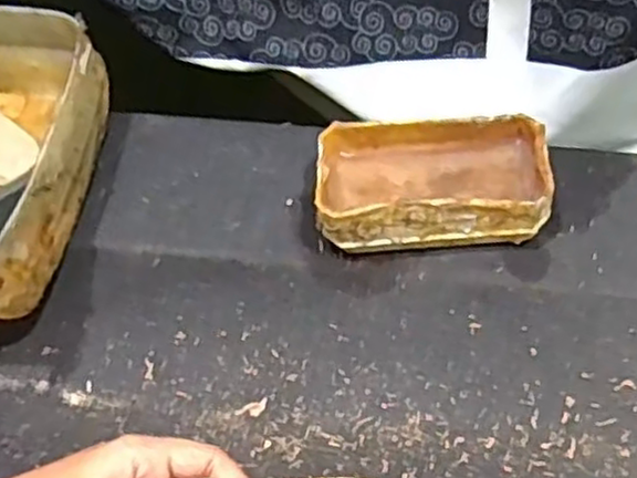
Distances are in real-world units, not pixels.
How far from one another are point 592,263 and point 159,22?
0.352 metres

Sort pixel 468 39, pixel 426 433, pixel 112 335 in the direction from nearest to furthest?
pixel 426 433 → pixel 112 335 → pixel 468 39

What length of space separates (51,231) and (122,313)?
66 mm

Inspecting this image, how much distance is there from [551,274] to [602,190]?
2.53 inches

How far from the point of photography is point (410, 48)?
566 millimetres

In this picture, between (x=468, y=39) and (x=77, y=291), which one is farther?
(x=468, y=39)

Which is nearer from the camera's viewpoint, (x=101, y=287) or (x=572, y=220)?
(x=572, y=220)

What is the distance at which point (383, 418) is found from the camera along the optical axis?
16.75 inches

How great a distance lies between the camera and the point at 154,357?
0.469 meters

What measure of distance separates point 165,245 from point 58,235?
0.057 m

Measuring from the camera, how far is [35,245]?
0.430 metres

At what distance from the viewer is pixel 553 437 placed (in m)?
0.402

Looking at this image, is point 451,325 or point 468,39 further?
point 468,39

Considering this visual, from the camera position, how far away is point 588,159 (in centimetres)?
46.0

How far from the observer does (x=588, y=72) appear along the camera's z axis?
1.817 feet

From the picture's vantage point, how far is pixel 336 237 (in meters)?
0.426

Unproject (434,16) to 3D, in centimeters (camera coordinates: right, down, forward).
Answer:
(8.2, -15.6, 55.3)

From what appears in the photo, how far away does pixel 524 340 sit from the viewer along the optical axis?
0.421 meters

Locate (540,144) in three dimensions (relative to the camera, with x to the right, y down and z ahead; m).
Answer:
(0.121, -0.051, 0.417)

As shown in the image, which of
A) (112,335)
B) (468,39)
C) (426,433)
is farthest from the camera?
(468,39)

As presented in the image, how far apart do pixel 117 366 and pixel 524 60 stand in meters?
0.347

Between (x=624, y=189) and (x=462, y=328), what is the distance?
12.6cm

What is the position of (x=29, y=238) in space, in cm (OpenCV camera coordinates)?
(-14.7, 0.1, 42.4)
